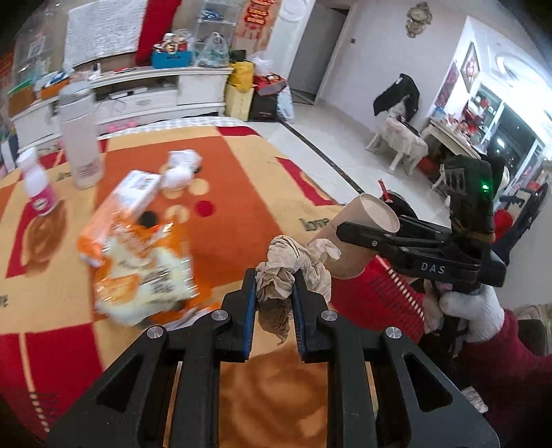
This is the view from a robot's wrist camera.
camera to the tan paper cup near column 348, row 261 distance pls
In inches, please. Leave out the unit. 8.1
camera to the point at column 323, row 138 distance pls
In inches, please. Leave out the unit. 79.4
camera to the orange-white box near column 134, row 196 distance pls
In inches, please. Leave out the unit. 9.3
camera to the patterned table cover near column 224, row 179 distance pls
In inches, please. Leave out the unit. 13.3
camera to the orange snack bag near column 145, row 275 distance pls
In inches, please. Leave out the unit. 6.1
